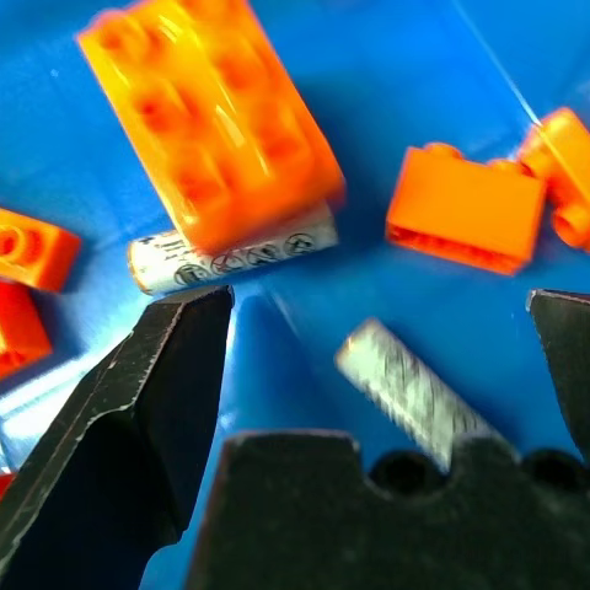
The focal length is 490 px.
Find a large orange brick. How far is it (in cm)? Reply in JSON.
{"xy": [213, 117], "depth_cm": 8.9}
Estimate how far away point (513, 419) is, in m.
0.11
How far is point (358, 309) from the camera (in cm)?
11.9
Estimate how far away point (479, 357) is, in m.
0.12
